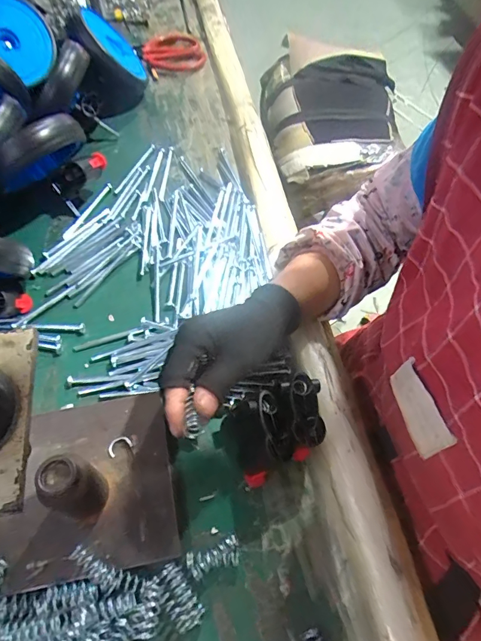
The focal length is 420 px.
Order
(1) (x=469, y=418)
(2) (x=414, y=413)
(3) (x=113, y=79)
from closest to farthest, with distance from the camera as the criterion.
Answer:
(1) (x=469, y=418) < (2) (x=414, y=413) < (3) (x=113, y=79)

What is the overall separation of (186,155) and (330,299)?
0.326 m

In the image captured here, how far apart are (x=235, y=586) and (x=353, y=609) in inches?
3.66

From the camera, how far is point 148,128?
0.649 meters

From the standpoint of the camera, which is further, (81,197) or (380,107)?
(380,107)

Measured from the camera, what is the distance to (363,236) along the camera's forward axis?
417 mm

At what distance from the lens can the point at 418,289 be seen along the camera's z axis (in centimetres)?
33.3

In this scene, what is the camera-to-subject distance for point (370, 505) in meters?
0.337

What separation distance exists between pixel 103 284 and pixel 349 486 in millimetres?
336

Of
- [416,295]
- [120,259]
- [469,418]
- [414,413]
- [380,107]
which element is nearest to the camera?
[469,418]

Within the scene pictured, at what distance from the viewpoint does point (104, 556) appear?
32.7 centimetres

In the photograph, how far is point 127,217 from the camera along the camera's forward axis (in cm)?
52.7

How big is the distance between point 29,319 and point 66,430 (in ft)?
0.459

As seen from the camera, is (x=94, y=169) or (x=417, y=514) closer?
(x=417, y=514)

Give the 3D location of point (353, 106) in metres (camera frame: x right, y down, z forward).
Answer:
(0.241, -0.456, 0.888)

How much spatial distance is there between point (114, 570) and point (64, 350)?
217 mm

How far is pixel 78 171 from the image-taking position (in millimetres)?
499

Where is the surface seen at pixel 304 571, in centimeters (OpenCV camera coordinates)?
(5.1, 20.2, 33.5)

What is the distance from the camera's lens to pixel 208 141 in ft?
2.033

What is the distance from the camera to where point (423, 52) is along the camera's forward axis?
2.226m

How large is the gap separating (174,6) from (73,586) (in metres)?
0.940

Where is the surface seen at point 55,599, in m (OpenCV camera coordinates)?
(-0.138, 0.208, 0.311)
